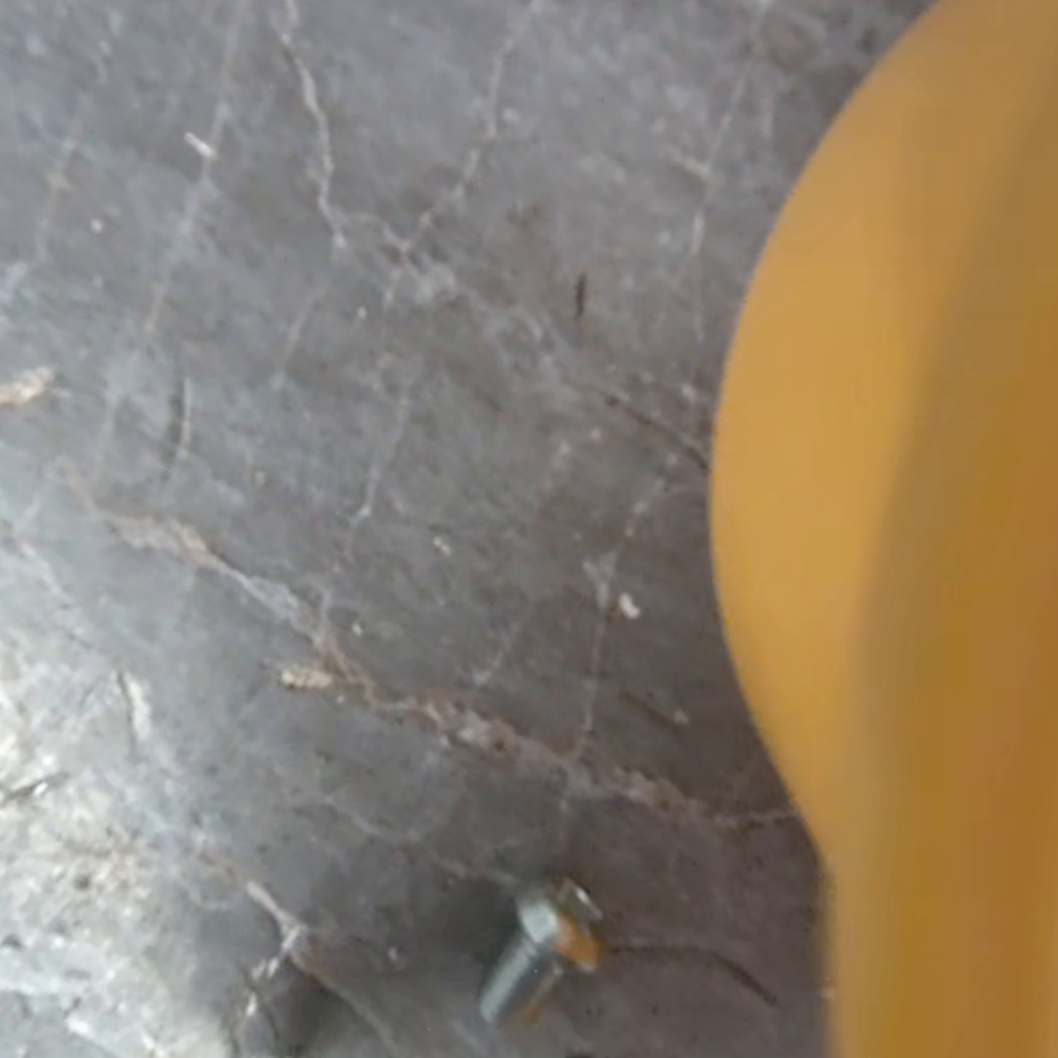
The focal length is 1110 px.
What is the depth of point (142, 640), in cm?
9.7
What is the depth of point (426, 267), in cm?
9.0
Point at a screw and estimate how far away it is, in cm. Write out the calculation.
Position in the image: (556, 943)
Endpoints: (522, 1025), (575, 884)
Span in pixels = √((575 − 522)² + (1025 − 884)²) = 151 px
True span ≈ 1.4 cm
Depth = focal length × true span / span in pixels = 1110 × 1.4 / 151 = 10.3 cm
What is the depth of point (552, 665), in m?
0.098
